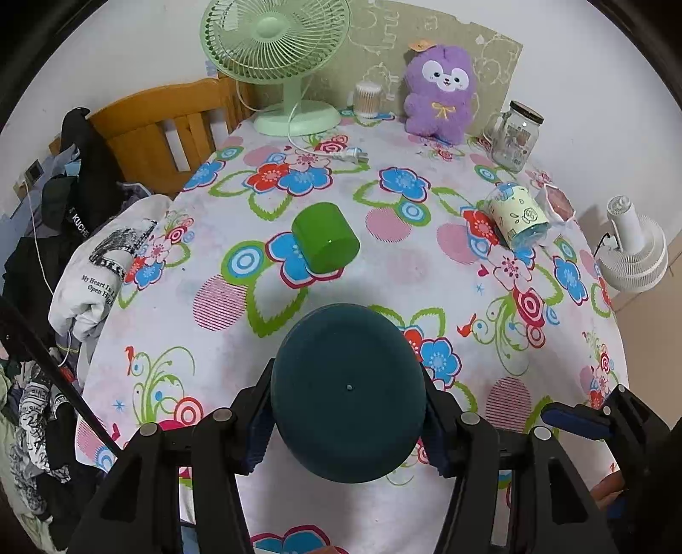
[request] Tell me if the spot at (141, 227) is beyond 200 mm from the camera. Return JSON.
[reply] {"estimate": true}
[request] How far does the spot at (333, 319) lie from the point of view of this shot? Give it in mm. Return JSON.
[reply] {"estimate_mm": 92}
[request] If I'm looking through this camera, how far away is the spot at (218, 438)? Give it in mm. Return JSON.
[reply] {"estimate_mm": 66}
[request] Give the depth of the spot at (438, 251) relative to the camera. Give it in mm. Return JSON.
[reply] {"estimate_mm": 274}
